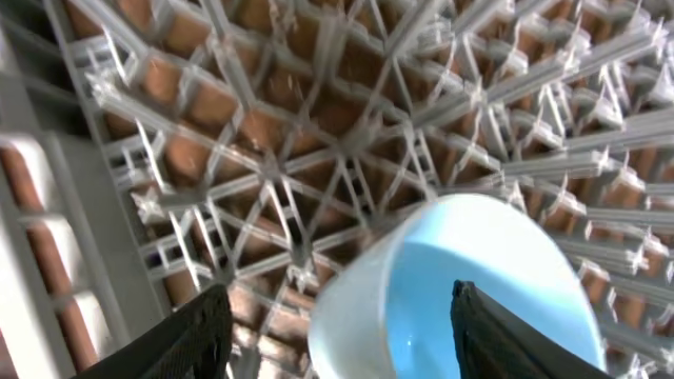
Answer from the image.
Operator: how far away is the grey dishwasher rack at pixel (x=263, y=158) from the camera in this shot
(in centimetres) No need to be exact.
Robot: Approximately 23 centimeters.
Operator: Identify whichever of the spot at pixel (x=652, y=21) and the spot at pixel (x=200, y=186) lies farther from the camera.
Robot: The spot at pixel (x=652, y=21).
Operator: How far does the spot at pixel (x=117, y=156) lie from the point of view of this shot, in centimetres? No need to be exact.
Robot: Approximately 22 centimeters.
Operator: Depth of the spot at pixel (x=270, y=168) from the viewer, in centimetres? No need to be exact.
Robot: Approximately 23 centimeters.
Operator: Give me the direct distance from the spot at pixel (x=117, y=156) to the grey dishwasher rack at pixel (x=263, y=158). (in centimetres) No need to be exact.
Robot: Approximately 9 centimeters.
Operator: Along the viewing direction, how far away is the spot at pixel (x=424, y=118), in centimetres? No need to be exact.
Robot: Approximately 24 centimeters.
